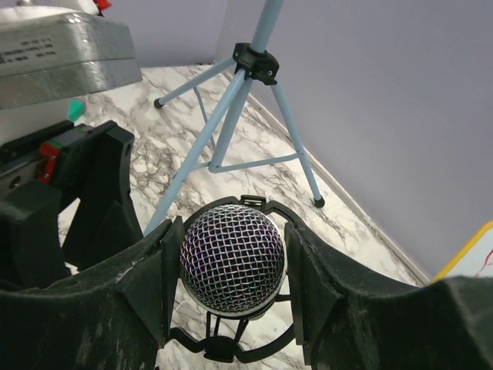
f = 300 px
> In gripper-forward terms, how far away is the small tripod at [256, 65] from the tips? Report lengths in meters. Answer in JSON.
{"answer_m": 0.261}
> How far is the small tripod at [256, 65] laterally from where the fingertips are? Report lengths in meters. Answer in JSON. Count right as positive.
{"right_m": 0.016}
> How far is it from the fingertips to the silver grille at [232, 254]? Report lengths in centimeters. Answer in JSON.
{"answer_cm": 2.4}
